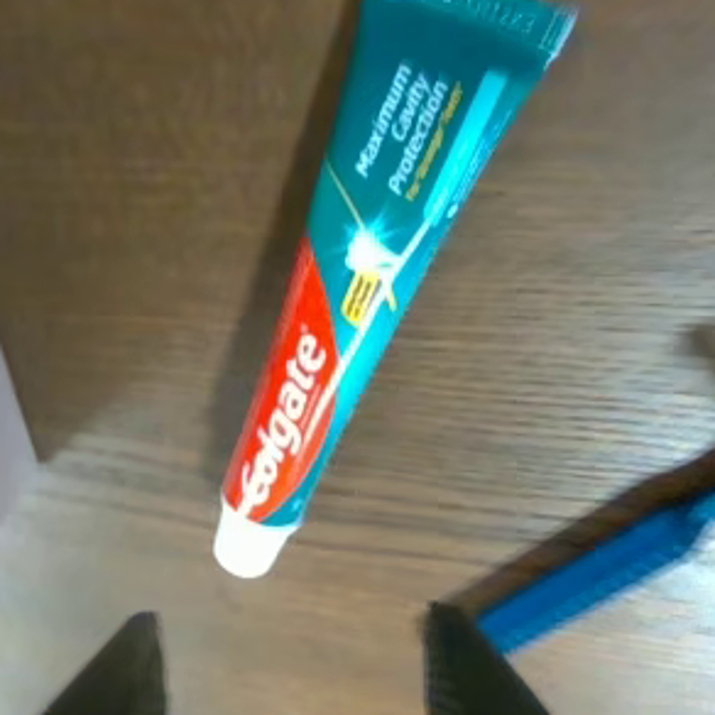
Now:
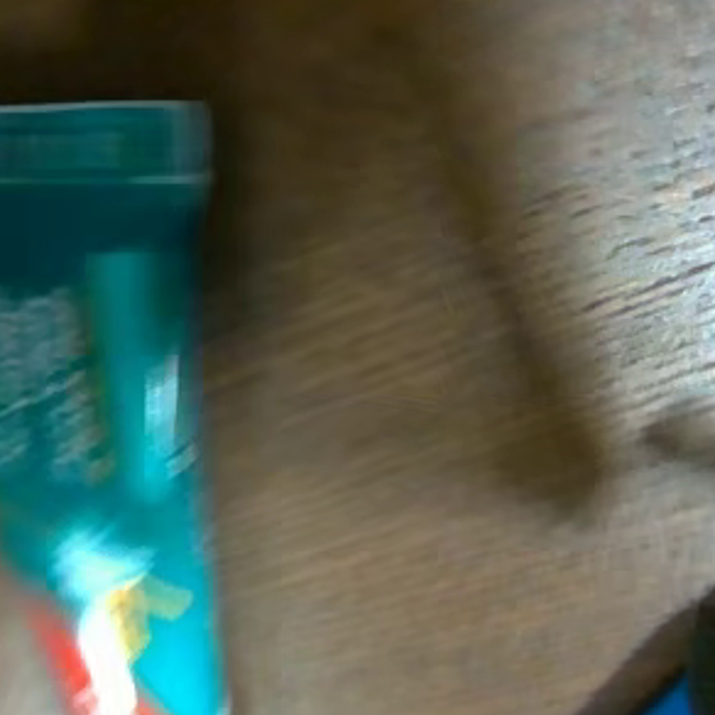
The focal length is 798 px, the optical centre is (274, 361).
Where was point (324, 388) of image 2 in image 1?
[532, 219]
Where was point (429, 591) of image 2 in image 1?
[512, 390]
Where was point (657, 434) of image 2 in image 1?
[699, 333]
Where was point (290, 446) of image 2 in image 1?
[491, 249]
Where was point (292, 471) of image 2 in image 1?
[482, 267]
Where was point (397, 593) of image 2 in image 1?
[492, 384]
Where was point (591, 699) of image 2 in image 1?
[565, 524]
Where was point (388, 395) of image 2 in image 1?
[564, 239]
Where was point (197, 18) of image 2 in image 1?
out of view
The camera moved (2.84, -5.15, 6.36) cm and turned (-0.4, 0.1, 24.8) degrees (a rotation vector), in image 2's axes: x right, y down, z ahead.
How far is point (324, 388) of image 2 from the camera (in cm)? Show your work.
Match in image 1: (532, 219)
Lens distortion: small
Without the rotation = (532, 219) rotated by (0.4, -0.1, -24.8) degrees = (446, 118)
Parallax in y = 118 - 388 = -270 px
Pixels from centre = 118 - 361 = -243 px
Depth = (focal length × move down - pixels from centre × move ahead) / parallax = (798 × (-5.15) - (-243) × 6.36) / (-270) = (-4109.7 - (-1545.48)) / (-270) = -2564.22 / (-270) = 9.5 cm
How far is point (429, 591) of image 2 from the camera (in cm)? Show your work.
Match in image 1: (512, 390)
Lens distortion: small
Without the rotation = (512, 390) rotated by (0.4, -0.1, -24.8) degrees = (500, 282)
Parallax in y = 282 - 591 = -309 px
Pixels from centre = 282 - 361 = -79 px
Depth = (focal length × move down - pixels from centre × move ahead) / parallax = (798 × (-5.15) - (-79) × 6.36) / (-309) = (-4109.7 - (-502.44)) / (-309) = -3607.26 / (-309) = 11.7 cm
